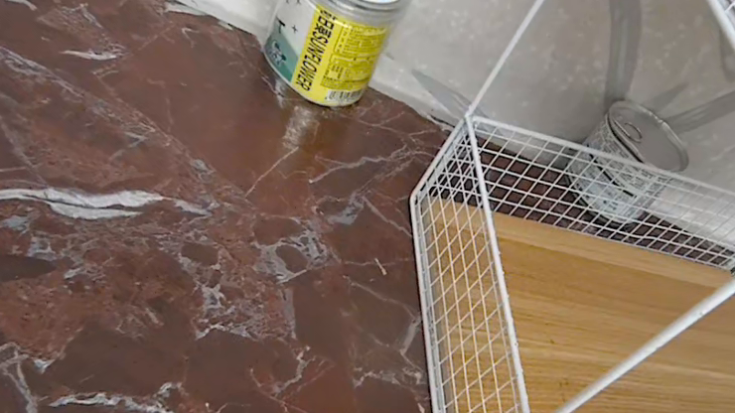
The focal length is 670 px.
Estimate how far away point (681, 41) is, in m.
0.515
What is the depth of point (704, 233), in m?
0.614
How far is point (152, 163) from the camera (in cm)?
39.8
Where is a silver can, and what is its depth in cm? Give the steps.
Location: (633, 134)
Endpoints: (585, 203), (662, 121)
Size in pixels = sqrt((662 - 585)^2 + (203 - 121)^2) = 112 px
Actual size ≈ 9.0 cm
Distance = focal length * actual size / size in pixels = 670 * 9.0 / 112 = 53.8 cm
